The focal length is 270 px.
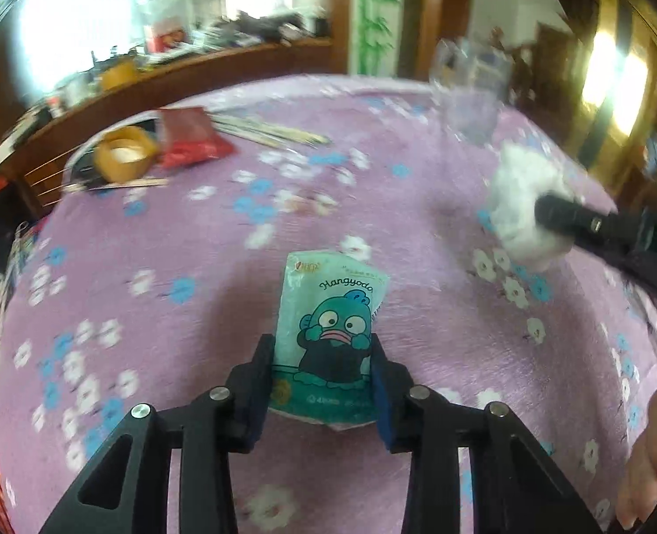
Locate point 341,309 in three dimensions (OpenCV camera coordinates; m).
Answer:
(0.005, 0.017, 0.110)

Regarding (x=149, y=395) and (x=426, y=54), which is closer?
(x=149, y=395)

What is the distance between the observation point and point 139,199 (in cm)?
22.1

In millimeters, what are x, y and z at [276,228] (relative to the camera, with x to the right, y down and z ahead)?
(-37, -28, 193)

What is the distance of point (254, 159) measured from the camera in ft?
0.85

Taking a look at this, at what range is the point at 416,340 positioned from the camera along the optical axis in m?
0.15

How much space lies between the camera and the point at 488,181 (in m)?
0.26

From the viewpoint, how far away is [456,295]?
6.51 inches

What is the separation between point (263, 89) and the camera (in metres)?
0.40

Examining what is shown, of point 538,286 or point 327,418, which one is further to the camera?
point 538,286

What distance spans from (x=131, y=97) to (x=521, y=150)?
0.75 m

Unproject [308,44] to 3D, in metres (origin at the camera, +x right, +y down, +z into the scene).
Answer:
(-0.042, -0.529, 0.480)

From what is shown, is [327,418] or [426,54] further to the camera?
[426,54]

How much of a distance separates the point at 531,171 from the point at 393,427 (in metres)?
0.14

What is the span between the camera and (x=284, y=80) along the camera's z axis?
0.41m

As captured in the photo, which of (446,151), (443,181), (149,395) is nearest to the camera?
(149,395)

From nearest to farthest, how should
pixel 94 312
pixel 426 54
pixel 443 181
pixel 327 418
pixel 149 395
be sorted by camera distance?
pixel 327 418
pixel 149 395
pixel 94 312
pixel 443 181
pixel 426 54

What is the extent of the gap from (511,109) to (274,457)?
2.328 feet

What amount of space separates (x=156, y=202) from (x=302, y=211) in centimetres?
14.7

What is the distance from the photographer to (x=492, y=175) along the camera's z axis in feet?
0.89

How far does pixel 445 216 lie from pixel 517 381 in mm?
144

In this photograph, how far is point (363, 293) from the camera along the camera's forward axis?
0.12 metres

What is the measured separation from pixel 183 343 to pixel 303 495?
0.350ft
